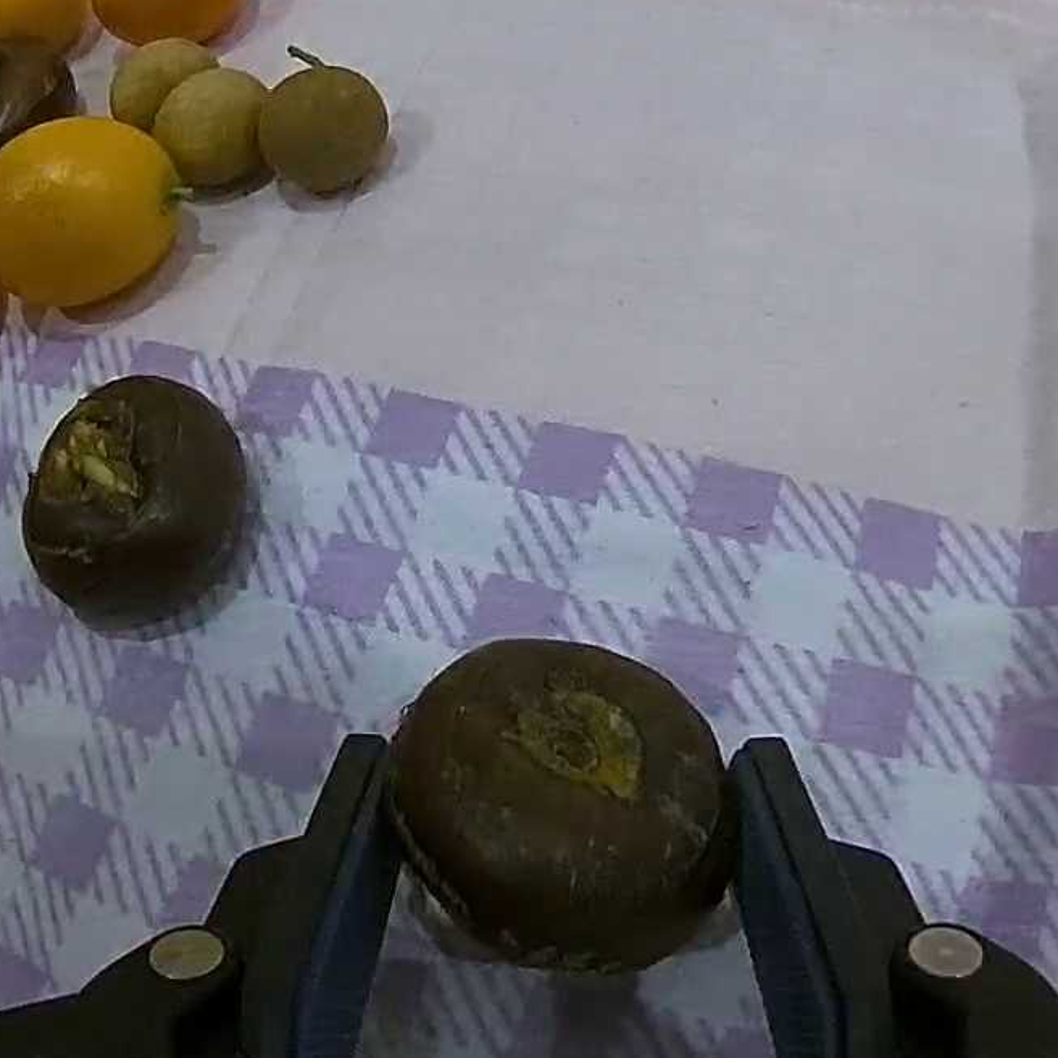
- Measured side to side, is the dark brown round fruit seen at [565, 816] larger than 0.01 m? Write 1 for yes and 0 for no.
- 1
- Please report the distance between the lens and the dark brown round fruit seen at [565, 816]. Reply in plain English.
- Seen from the camera, the dark brown round fruit seen at [565, 816] lies at a depth of 8.9 cm.
